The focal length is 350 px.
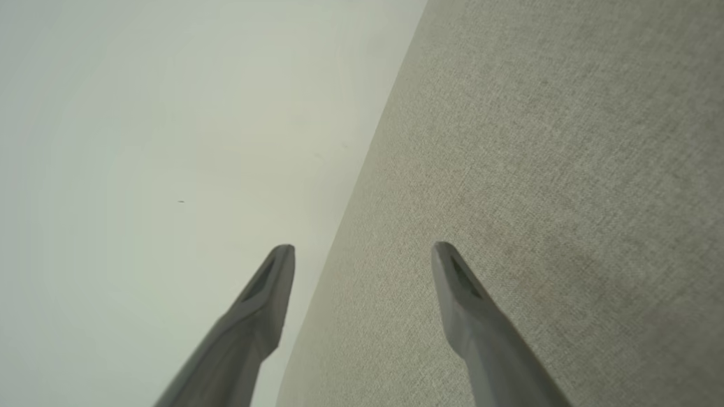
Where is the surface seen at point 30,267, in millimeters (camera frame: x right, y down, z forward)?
(-638, 122, 649)

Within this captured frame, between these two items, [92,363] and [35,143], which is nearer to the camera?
[35,143]

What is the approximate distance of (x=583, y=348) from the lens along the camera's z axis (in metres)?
0.12

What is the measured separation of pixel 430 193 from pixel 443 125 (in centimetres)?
5.0

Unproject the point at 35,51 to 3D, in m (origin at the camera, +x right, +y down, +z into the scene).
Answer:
(-0.458, -0.214, 0.501)

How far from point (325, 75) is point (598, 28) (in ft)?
1.56

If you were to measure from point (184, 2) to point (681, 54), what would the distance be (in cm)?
57.6

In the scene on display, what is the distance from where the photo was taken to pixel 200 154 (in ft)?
2.00

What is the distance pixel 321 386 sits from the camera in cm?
35.6

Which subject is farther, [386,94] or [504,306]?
[386,94]

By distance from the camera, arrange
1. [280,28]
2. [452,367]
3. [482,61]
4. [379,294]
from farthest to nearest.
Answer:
[280,28], [379,294], [482,61], [452,367]

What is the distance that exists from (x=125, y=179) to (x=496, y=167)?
0.64 metres

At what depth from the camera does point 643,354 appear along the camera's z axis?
4.02 inches

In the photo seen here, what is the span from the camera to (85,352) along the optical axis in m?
0.77

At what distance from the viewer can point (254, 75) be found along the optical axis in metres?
0.56

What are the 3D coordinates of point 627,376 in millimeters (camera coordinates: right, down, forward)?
(91, 58, 105)

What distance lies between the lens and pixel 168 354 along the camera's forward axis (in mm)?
818

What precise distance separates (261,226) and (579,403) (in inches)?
25.52

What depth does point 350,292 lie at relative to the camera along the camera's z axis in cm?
34.1

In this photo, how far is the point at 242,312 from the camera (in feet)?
0.27

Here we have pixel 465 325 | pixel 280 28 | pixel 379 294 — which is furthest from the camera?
pixel 280 28

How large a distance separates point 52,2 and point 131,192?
0.29 m

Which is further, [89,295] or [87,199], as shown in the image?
[89,295]
